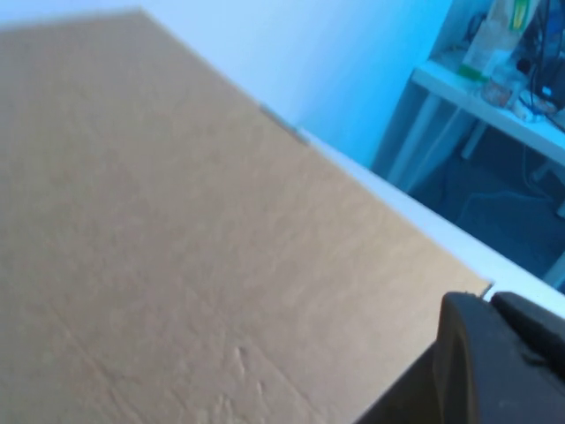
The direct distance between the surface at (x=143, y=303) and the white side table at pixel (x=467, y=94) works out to 105 cm.
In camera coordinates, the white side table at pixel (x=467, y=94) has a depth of 116 cm.
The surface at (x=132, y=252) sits 30 cm from the camera.
